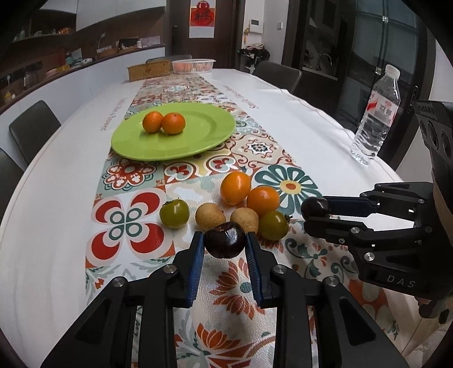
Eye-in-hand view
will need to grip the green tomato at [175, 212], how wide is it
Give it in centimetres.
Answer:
2.7 centimetres.
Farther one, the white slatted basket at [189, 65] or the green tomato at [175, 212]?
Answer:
The white slatted basket.
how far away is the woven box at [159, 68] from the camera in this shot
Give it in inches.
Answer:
29.6 inches.
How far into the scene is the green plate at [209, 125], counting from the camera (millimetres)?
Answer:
297 millimetres.
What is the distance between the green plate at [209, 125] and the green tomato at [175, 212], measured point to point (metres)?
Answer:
0.202 metres.
